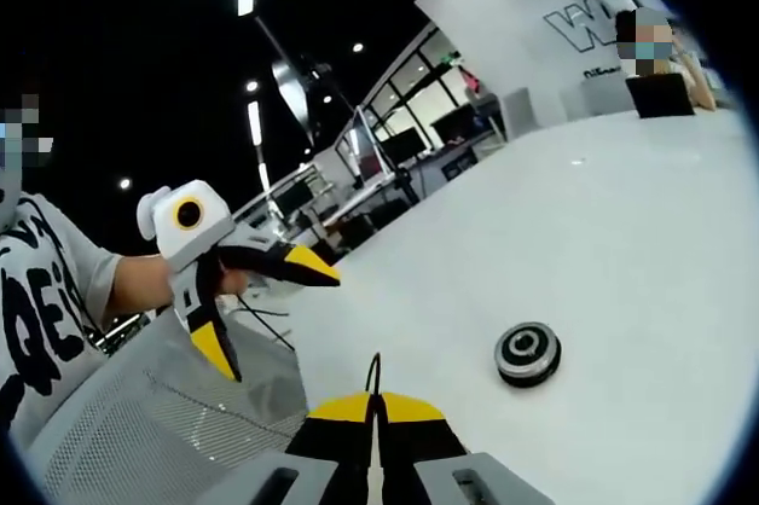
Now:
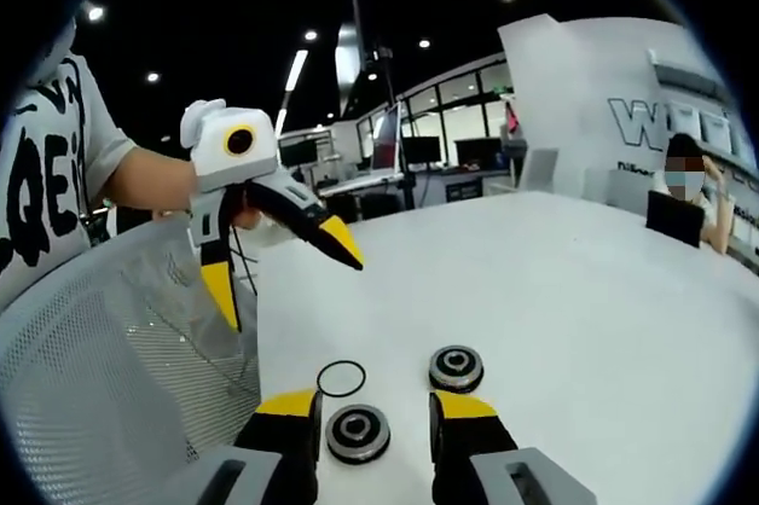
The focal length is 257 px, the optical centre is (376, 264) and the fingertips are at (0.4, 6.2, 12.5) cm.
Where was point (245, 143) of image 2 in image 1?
[194, 213]
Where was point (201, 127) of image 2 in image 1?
[153, 216]
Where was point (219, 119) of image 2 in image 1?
[165, 202]
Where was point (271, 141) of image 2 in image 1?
[220, 202]
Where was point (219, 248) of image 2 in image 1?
[203, 313]
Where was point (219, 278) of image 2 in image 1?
[207, 340]
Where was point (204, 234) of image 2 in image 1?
[187, 307]
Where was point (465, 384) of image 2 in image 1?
[544, 368]
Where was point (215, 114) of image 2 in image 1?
[162, 199]
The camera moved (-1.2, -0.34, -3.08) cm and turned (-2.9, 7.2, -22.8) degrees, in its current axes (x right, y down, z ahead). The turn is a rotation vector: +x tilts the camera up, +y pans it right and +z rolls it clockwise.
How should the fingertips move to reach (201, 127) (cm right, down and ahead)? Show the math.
Same point in image 1: (153, 216)
Lens distortion: too large to triangulate
Estimated depth ≈ 15.6 cm
Right of the camera ≈ -14.8 cm
Down from the camera ≈ -11.6 cm
From the fingertips = (right, down, depth) − fingertips = (-14.8, -11.6, 15.6) − (0.4, 6.2, 12.5) = (-15.2, -17.8, 3.1) cm
Between the fingers? no
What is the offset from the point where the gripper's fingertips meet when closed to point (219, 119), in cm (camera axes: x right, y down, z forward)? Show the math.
Same point in image 1: (165, 202)
Lens distortion: too large to triangulate
Estimated depth ≈ 15.4 cm
Right of the camera ≈ -12.7 cm
Down from the camera ≈ -11.8 cm
From the fingertips = (right, down, depth) − fingertips = (-12.7, -11.8, 15.4) − (0.4, 6.2, 12.5) = (-13.1, -18.0, 2.9) cm
Between the fingers? no
